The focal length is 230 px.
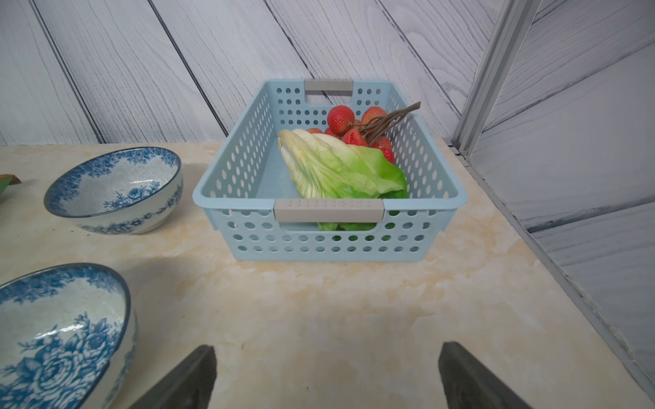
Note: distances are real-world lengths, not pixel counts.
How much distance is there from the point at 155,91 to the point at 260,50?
18.9 cm

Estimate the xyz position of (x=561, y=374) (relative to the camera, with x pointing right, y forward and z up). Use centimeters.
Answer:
(16.8, 16.2, -10.5)

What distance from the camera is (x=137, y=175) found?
28.6 centimetres

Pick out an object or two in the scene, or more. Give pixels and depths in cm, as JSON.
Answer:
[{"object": "light-blue perforated basket", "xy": [330, 244], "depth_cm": 20.1}]

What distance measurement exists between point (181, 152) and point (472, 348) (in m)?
0.424

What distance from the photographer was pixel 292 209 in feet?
0.531

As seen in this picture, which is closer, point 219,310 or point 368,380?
point 368,380

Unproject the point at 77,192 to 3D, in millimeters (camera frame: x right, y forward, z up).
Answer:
(-262, 243, 22)

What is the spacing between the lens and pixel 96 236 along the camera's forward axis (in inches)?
9.58

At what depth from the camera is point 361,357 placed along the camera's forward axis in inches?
6.61

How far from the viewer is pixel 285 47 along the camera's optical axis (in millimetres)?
356

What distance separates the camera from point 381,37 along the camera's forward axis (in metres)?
0.350

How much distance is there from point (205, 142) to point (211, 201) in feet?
0.844

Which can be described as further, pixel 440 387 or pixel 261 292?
pixel 261 292

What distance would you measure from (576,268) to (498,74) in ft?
0.913

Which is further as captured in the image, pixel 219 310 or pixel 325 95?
pixel 325 95

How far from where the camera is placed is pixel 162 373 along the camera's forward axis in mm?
160

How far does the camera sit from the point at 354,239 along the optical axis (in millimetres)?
202
